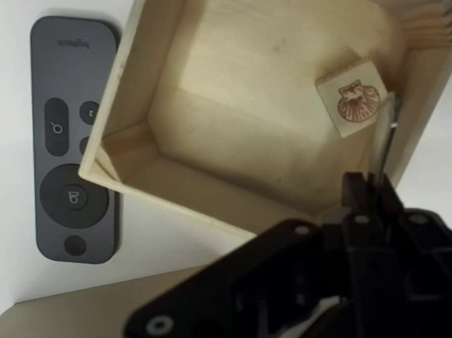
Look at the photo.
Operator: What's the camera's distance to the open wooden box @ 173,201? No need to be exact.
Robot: 8 inches or so.
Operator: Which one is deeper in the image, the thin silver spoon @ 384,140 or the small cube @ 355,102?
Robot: The small cube lies farther out.
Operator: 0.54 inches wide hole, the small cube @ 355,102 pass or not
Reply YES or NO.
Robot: NO.
